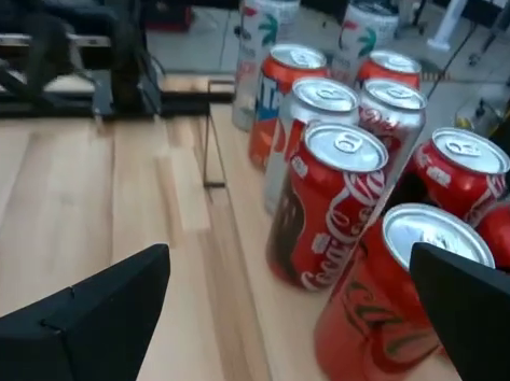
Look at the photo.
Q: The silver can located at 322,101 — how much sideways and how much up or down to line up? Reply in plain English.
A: Jog 0.035 metres right and 0.029 metres up.
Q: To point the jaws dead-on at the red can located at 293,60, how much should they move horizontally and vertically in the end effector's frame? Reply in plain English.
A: It's 0.017 metres right and 0.059 metres up in the gripper's frame.
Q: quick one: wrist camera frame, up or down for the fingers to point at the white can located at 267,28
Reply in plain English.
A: That's a move up.
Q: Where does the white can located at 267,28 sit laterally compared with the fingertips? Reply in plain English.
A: It's 0.006 metres left.
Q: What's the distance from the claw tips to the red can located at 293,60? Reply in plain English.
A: The red can located at 293,60 is 0.256 metres away.
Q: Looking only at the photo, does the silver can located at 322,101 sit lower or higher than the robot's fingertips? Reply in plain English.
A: The silver can located at 322,101 is higher in the photo.
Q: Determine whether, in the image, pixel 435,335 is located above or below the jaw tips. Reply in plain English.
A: Pixel 435,335 appears below the jaw tips in the image.
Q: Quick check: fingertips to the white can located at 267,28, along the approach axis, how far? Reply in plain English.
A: 0.297 metres from the fingertips.
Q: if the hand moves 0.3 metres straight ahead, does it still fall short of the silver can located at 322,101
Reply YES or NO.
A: NO
